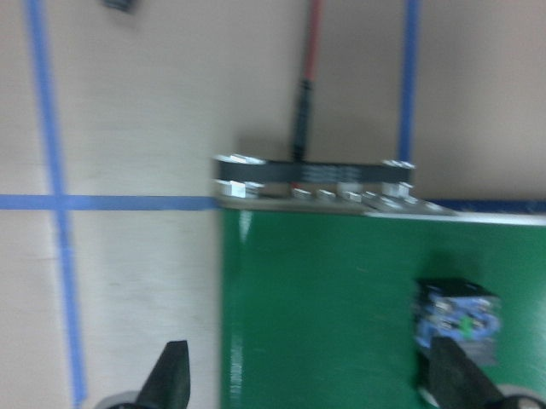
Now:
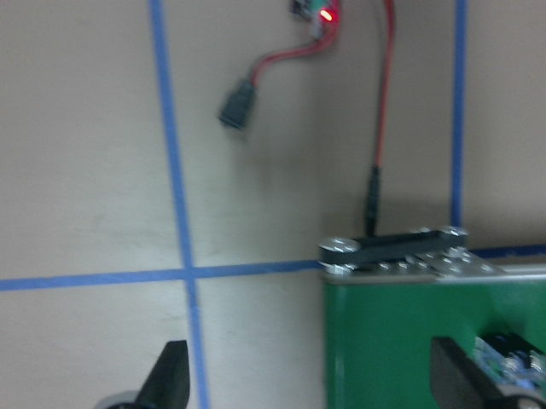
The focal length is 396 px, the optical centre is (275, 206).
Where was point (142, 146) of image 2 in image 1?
out of view
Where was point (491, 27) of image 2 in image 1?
out of view
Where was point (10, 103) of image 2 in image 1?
out of view
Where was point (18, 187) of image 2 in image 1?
out of view
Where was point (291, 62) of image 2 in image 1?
out of view
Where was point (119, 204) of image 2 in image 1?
out of view
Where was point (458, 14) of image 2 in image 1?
out of view
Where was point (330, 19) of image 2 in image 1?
out of view
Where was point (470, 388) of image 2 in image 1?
on the gripper
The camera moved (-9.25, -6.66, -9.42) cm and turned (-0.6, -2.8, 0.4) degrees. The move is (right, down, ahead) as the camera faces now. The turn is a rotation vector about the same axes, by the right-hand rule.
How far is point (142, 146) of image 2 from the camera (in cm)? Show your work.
Match in image 1: out of view, so can't triangulate
Depth by eye ≈ 31.8 cm
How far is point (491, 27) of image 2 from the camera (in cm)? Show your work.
Match in image 1: out of view, so can't triangulate
Depth by eye ≈ 32.0 cm
